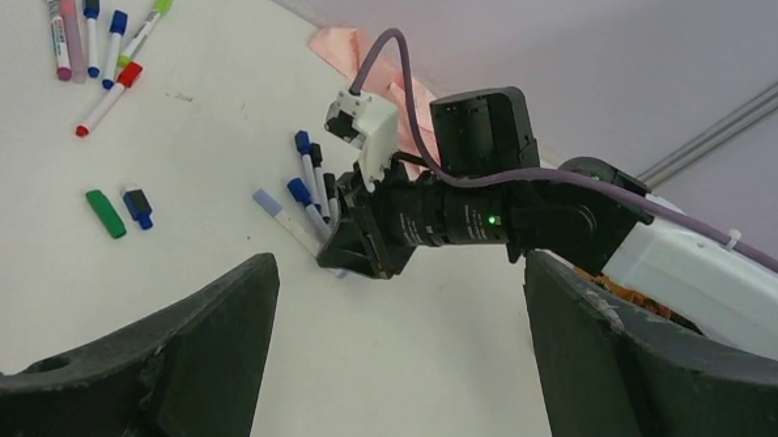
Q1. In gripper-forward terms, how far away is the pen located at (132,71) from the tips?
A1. Approximately 0.320 m.

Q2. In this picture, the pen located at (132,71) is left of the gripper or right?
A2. Left.

